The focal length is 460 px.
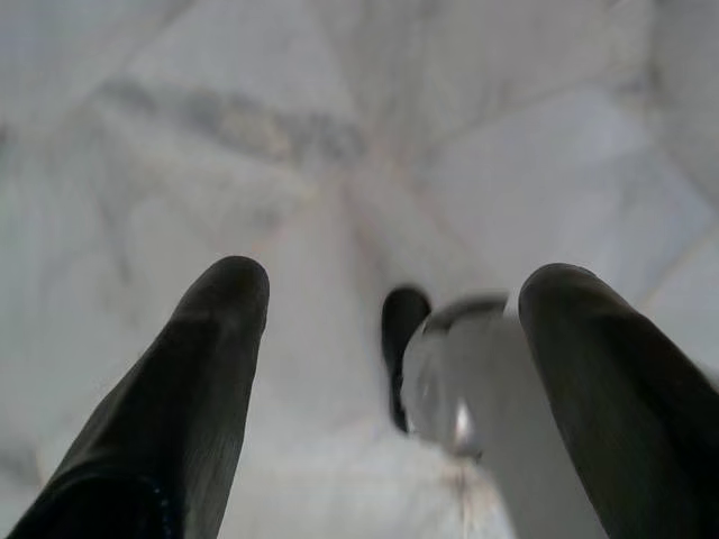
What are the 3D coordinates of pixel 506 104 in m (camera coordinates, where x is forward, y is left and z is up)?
(0.631, -0.197, 0.229)

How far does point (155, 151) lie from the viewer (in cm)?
64.0

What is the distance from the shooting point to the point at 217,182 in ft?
2.090

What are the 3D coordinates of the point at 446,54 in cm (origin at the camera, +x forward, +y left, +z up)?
(63.3, -11.5, 30.1)

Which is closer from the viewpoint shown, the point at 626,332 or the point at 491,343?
the point at 626,332

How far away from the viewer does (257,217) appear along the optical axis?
2.085 ft

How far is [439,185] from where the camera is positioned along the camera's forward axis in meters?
0.630

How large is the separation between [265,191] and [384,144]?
17.8cm

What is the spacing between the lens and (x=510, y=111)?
24.83 inches

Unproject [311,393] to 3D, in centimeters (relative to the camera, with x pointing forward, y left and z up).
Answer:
(63.2, 7.2, -17.1)

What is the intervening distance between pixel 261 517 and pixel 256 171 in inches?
18.99

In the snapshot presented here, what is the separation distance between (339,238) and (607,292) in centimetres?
55.6

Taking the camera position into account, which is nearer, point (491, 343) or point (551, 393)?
point (551, 393)

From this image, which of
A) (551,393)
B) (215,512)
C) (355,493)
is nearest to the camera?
(215,512)

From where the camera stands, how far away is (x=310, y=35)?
2.092ft

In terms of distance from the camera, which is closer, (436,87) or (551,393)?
(551,393)

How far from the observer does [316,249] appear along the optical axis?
0.633 meters

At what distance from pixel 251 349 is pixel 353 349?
21.62 inches

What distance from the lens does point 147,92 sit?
644mm

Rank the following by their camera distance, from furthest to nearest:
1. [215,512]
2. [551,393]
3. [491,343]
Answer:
1. [491,343]
2. [551,393]
3. [215,512]

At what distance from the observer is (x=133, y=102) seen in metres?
0.644

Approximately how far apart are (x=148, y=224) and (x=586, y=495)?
2.169ft

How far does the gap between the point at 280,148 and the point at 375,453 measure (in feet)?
1.449
